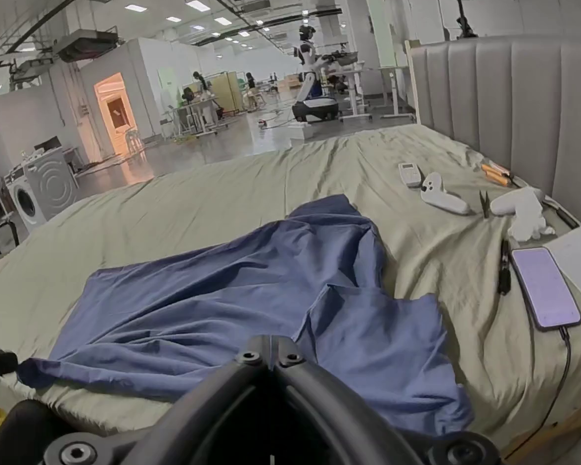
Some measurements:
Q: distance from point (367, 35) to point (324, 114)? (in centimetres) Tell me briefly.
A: It's about 257 centimetres.
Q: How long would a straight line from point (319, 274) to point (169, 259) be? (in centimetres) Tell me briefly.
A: It's about 32 centimetres.
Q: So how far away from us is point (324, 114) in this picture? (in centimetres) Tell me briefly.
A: Point (324, 114) sits about 398 centimetres away.
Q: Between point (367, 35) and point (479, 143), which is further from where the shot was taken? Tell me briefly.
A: The farther one is point (367, 35).
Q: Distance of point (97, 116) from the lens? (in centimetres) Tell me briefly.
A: Looks like 613 centimetres.
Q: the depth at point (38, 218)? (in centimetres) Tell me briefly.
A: 211 centimetres.
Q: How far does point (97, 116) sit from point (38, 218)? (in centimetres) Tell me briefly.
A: Estimated: 578 centimetres.
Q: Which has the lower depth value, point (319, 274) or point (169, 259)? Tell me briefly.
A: That's point (319, 274).
